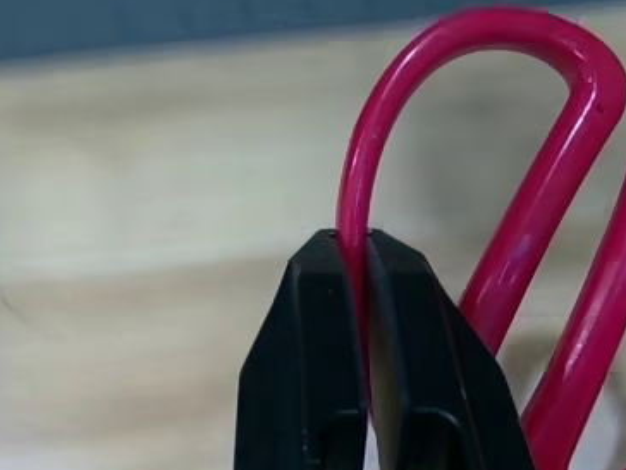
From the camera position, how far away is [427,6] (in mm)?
253

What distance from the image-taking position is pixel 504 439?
0.080 m

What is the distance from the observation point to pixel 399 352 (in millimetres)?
93

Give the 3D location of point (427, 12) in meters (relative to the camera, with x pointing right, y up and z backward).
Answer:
(0.043, 0.084, -0.257)

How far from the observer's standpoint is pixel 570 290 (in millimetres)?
223

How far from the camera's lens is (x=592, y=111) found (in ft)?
0.407

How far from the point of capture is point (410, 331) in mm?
97

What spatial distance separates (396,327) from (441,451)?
1.9 cm

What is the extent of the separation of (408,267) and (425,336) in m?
0.018

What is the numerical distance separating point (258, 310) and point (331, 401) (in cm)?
14.8

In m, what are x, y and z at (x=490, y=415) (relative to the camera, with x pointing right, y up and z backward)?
(0.022, -0.022, -0.084)

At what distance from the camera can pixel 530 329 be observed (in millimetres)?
221

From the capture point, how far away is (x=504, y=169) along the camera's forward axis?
9.44 inches

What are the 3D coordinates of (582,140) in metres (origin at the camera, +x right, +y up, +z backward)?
(0.050, 0.018, -0.124)

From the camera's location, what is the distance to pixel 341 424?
0.269 feet

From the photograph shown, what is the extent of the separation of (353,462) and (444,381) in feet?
0.052
